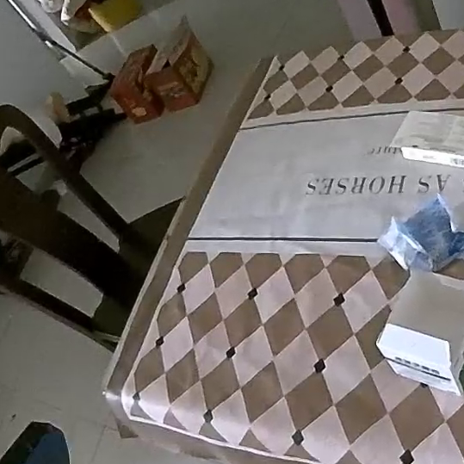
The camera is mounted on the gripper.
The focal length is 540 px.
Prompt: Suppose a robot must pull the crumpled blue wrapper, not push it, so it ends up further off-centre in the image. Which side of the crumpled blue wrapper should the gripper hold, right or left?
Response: right

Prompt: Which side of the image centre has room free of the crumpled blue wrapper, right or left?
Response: left

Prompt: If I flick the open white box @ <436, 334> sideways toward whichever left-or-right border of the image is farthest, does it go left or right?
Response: left

